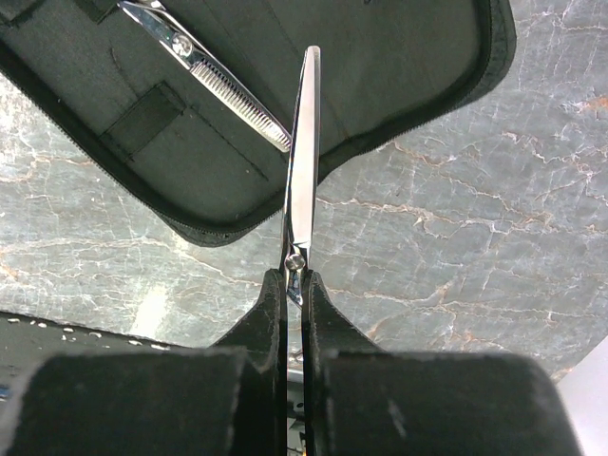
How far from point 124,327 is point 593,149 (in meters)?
0.344

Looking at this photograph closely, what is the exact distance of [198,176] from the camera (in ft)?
0.663

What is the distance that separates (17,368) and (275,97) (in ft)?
0.761

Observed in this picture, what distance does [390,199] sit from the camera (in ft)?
0.787

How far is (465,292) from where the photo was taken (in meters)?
0.302

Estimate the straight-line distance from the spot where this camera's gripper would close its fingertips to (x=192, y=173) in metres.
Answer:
0.092

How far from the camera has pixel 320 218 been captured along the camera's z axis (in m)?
0.234

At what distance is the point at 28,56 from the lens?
0.519 feet

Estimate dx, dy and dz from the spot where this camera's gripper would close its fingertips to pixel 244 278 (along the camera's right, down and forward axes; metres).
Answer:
(-0.036, 0.012, 0.094)

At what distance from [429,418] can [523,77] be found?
250 millimetres

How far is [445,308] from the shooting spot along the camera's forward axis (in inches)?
12.04

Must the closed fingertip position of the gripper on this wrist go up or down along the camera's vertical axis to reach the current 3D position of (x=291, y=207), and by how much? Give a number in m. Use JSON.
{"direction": "up", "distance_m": 0.028}

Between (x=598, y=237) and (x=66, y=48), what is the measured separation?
0.392 meters

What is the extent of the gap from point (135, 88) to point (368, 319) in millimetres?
222

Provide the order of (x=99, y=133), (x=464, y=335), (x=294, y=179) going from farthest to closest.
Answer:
(x=464, y=335)
(x=99, y=133)
(x=294, y=179)

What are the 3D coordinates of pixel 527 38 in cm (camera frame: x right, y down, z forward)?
(12.8, -10.8, 20.9)

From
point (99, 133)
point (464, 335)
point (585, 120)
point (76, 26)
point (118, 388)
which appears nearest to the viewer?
point (118, 388)

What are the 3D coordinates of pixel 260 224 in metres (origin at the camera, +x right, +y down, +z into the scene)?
(-0.025, -0.003, 0.226)

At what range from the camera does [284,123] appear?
19.9cm

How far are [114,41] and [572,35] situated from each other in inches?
9.78

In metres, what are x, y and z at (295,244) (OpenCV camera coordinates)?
(-0.002, 0.005, 0.131)

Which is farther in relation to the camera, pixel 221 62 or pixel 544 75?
pixel 544 75

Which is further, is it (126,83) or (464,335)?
(464,335)

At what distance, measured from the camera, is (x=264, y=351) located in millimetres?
76

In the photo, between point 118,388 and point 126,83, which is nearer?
point 118,388

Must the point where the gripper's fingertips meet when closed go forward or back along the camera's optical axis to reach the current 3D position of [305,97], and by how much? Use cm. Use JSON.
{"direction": "back", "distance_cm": 3.8}

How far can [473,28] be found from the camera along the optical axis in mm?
199
